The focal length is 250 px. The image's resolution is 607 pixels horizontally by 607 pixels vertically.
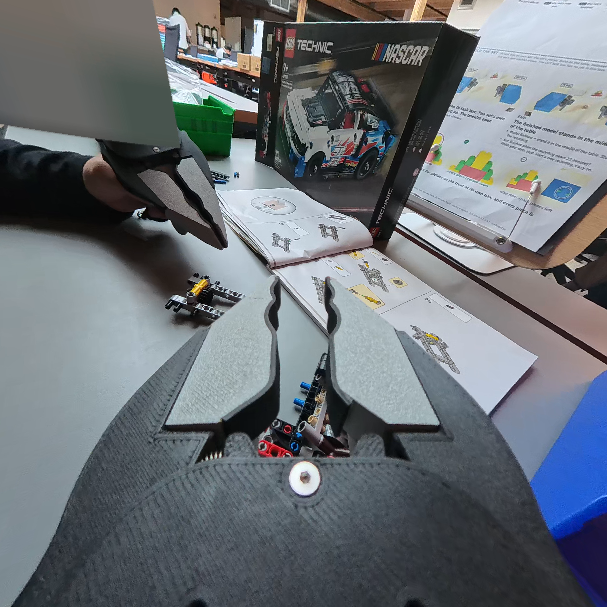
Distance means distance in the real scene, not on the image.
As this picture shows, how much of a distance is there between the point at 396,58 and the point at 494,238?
26.8cm

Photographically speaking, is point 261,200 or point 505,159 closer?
point 505,159

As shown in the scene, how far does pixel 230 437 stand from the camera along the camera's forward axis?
0.060m

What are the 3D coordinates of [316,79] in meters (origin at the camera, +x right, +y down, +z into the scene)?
(0.024, -0.401, 0.456)

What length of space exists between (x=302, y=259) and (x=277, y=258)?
3.6cm

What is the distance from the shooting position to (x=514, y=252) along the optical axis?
361 mm

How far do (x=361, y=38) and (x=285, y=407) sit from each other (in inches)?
19.36

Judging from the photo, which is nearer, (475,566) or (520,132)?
(475,566)

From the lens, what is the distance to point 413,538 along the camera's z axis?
0.042m

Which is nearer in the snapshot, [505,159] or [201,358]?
[201,358]

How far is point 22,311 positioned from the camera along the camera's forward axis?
0.222m

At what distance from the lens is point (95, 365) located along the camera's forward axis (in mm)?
198

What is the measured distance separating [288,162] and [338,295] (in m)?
0.579

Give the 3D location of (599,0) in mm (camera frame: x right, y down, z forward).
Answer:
(404, -412, 347)

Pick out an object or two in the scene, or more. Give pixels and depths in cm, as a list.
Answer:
- chassis (309, 417): 16.5 cm

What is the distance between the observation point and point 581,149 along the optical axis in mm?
329

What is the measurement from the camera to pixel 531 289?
1.385ft

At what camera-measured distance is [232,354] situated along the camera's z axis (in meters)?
0.083
